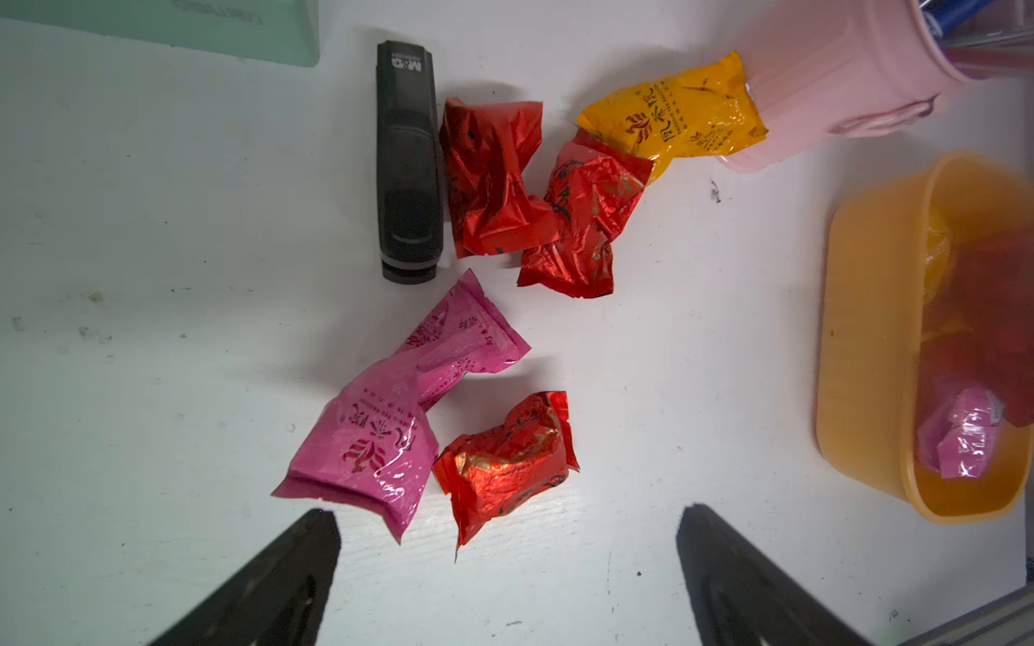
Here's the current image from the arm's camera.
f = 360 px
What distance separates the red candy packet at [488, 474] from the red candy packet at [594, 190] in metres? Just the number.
0.147

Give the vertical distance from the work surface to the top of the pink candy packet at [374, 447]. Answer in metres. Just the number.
0.061

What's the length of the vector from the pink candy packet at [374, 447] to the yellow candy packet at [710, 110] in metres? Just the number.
0.240

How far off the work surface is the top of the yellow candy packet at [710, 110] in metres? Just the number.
0.048

